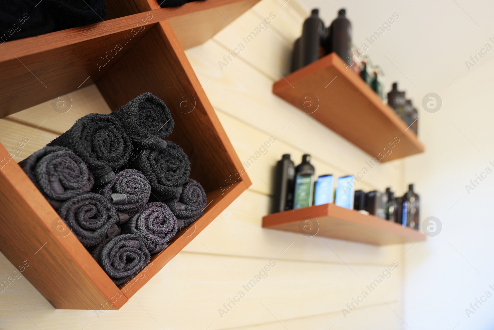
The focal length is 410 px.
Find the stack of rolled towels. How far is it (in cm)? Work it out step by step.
Location: (120, 183)
Edge pixels: (87, 115), (152, 253)
Size in pixels = sqrt((152 - 87)^2 + (253 - 115)^2) = 153 px
True size ≈ 26.0 cm
Distance = focal length * true size / size in pixels = 410 * 26.0 / 153 = 69.7 cm
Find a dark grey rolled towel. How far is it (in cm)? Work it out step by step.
Location: (97, 143)
Edge pixels: (66, 131), (130, 155)
Size in pixels = sqrt((130 - 66)^2 + (155 - 131)^2) = 68 px
True size ≈ 11.3 cm
Distance = focal length * true size / size in pixels = 410 * 11.3 / 68 = 68.1 cm
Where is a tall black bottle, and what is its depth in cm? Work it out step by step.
Location: (284, 185)
Edge pixels: (281, 211), (287, 154)
Size in pixels = sqrt((287 - 281)^2 + (211 - 154)^2) = 57 px
True size ≈ 18.4 cm
Distance = focal length * true size / size in pixels = 410 * 18.4 / 57 = 132.4 cm
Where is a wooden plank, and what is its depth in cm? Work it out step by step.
Location: (342, 225)
Edge pixels: (264, 217), (425, 236)
Size in pixels = sqrt((425 - 264)^2 + (236 - 217)^2) = 162 px
True size ≈ 50.7 cm
Distance = focal length * true size / size in pixels = 410 * 50.7 / 162 = 128.3 cm
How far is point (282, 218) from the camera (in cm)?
120.8
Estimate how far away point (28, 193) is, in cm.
58.5
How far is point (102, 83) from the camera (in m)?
0.914
